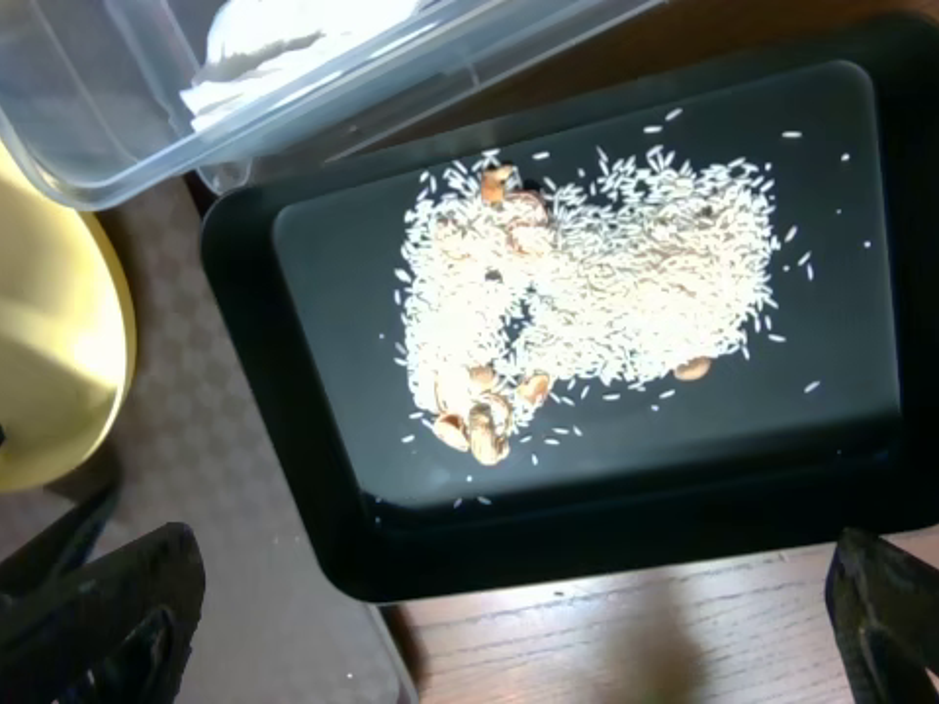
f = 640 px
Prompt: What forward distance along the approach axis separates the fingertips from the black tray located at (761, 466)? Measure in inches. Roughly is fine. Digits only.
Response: 7

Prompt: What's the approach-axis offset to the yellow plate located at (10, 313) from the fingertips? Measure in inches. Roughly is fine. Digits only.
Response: 8

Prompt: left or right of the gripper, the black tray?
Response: right

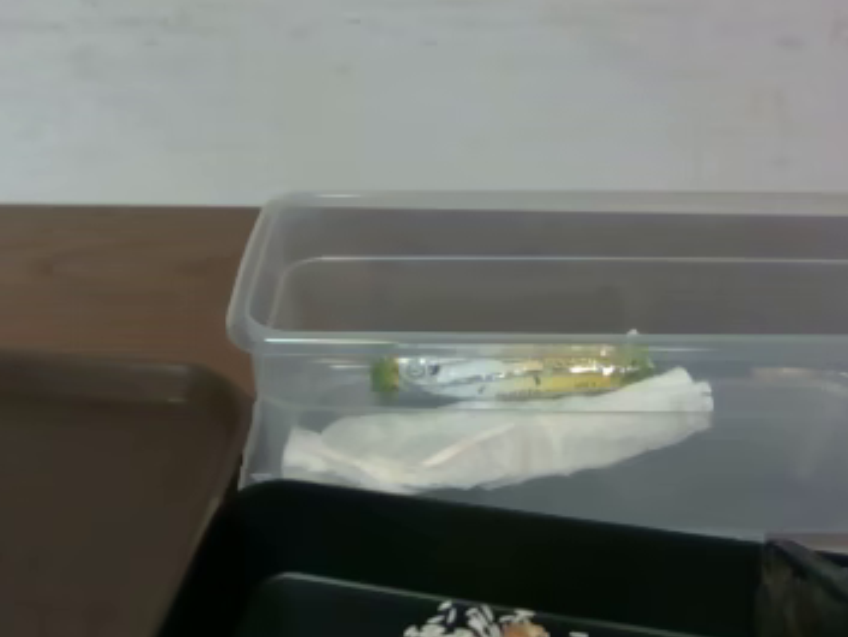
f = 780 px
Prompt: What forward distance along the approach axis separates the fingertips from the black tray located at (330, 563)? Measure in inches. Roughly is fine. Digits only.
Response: 6

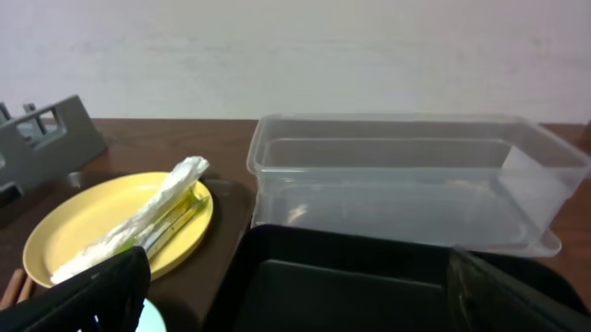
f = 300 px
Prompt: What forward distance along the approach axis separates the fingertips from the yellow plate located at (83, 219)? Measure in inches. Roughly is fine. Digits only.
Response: 9

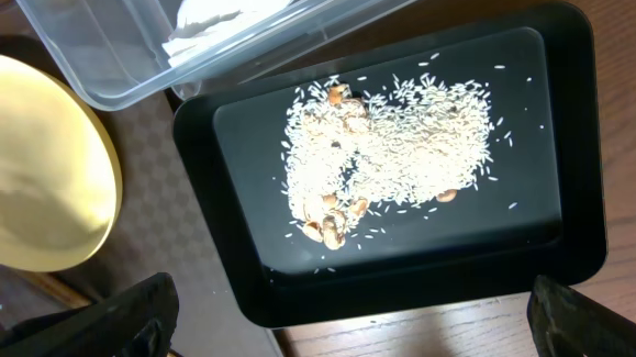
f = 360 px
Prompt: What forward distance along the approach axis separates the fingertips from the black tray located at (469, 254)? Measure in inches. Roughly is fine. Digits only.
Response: 7

